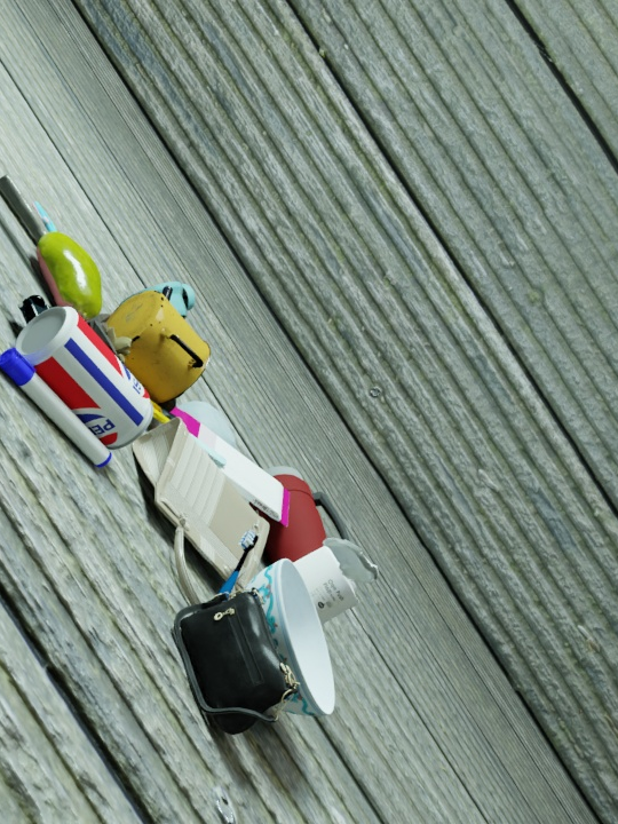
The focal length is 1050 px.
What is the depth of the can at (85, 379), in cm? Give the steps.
Endpoints: (32, 317), (142, 435)
Actual span ≈ 14.7 cm
Span in pixels = √((142 − 32)² + (435 − 317)²) = 161 px
Depth = focal length × actual span / span in pixels = 1050 × 14.7 / 161 = 95.9 cm
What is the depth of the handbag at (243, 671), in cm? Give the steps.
Endpoints: (217, 595), (267, 721)
Actual span ≈ 11.4 cm
Span in pixels = √((267 − 217)² + (721 − 595)²) = 136 px
Depth = focal length × actual span / span in pixels = 1050 × 11.4 / 136 = 88.0 cm
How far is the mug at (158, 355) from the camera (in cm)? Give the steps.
Endpoints: (125, 299), (192, 386)
Actual span ≈ 12.5 cm
Span in pixels = √((192 − 125)² + (386 − 299)²) = 110 px
Depth = focal length × actual span / span in pixels = 1050 × 12.5 / 110 = 119.3 cm
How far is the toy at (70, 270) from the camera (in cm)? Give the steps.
Endpoints: (53, 231), (91, 319)
Actual span ≈ 10.7 cm
Span in pixels = √((91 − 53)² + (319 − 231)²) = 96 px
Depth = focal length × actual span / span in pixels = 1050 × 10.7 / 96 = 117.0 cm
